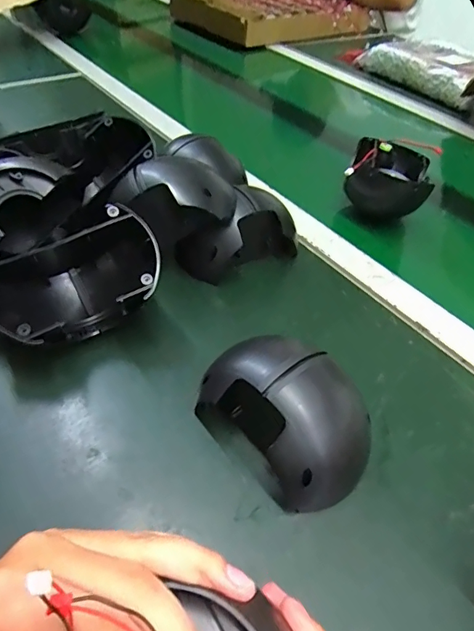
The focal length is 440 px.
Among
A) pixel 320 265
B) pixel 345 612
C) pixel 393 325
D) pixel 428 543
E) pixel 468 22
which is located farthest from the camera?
pixel 468 22

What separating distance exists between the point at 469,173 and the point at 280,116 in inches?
28.67

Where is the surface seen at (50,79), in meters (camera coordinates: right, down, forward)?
(-0.336, -0.424, 0.796)

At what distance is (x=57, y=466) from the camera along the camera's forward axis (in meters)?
0.301

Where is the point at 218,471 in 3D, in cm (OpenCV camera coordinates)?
(-1.3, 10.9, 30.9)

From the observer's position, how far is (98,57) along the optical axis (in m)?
1.035

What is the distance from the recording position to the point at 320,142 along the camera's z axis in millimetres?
1428

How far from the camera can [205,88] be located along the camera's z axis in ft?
4.327

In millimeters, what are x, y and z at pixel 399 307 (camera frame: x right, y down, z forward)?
(159, -7, 431)

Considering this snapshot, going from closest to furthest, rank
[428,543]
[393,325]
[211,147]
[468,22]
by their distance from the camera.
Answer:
[428,543], [393,325], [211,147], [468,22]

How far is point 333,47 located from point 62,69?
68.7cm

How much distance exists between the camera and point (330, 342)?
401 mm

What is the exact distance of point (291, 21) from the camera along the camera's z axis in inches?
40.86

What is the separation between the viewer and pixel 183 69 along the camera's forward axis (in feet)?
4.225

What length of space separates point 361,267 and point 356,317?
0.074m

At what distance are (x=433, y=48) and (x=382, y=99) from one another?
7.14 inches

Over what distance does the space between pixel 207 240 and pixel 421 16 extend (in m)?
1.358

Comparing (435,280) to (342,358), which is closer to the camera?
(342,358)

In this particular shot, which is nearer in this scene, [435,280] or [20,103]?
[20,103]

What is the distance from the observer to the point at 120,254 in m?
0.414

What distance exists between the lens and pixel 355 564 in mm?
273

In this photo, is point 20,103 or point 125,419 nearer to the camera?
point 125,419

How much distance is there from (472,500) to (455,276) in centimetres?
70.9
